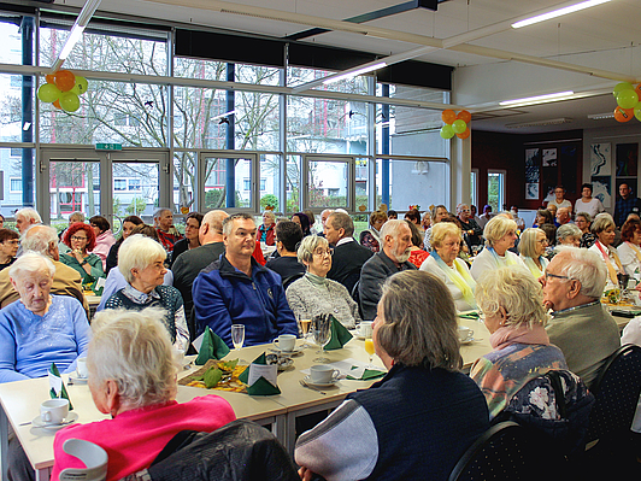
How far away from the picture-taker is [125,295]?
10.1 ft

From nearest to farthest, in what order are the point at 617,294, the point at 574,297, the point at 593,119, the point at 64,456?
the point at 64,456 → the point at 574,297 → the point at 617,294 → the point at 593,119

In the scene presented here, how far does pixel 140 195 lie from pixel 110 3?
3179 millimetres

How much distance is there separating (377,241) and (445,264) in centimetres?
298

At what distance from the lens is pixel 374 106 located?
12.4 meters

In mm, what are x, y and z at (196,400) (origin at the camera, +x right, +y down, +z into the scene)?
(-336, 435, 1503)

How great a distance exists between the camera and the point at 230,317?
341cm

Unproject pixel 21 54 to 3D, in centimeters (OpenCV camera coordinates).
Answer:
(-473, -293, 870)

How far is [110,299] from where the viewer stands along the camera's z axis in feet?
9.96

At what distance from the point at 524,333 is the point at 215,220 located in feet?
10.5

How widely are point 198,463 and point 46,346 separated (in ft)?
6.55

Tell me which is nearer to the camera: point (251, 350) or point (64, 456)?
point (64, 456)

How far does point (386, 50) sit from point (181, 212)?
5.64 metres

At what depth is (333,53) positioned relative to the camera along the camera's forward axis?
11.5 m

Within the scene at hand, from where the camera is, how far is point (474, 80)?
1303 cm

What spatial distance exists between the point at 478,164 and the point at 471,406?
16.4m

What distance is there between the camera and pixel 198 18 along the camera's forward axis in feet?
30.9

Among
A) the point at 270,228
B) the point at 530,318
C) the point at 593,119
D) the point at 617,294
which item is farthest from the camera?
the point at 593,119

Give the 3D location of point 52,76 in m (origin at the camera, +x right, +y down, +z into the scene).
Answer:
(-3.81, -2.33, 7.83)

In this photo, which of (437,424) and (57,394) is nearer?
(437,424)

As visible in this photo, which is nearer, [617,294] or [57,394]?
[57,394]

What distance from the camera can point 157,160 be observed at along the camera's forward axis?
32.6ft

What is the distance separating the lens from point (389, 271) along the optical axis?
13.5 ft
